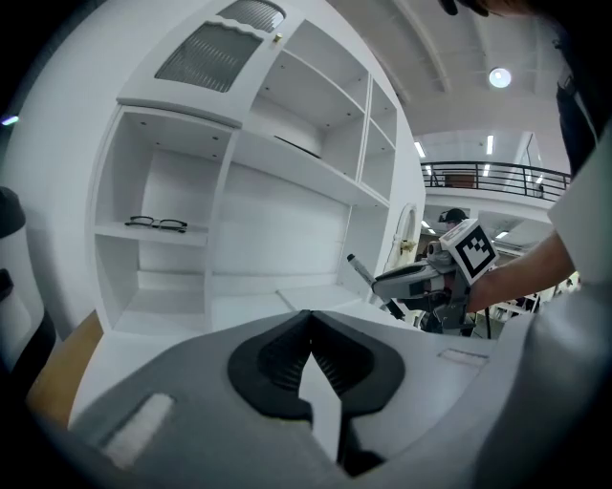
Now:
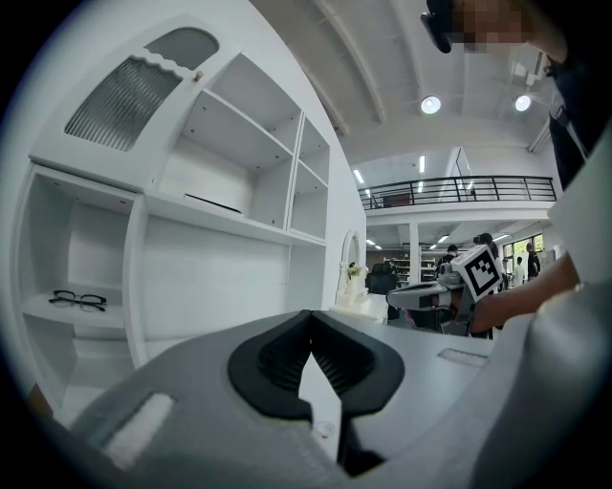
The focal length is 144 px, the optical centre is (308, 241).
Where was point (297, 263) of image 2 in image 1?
[357, 223]
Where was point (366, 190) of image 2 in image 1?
[427, 166]
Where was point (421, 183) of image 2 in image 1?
[487, 166]
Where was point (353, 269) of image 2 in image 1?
[406, 244]
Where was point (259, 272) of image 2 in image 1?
[321, 226]
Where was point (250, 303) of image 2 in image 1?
[309, 254]
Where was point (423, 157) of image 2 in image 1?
[491, 137]
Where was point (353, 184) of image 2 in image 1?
[416, 155]
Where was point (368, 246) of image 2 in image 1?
[422, 228]
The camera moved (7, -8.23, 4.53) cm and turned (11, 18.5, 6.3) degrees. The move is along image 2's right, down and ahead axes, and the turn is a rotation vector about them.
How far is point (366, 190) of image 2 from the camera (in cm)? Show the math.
Match in image 1: (427, 166)
Lens distortion: too large to triangulate
Depth ≈ 455.7 cm
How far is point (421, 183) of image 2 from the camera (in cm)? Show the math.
Match in image 1: (487, 166)
Lens distortion: too large to triangulate
Depth ≈ 360.0 cm
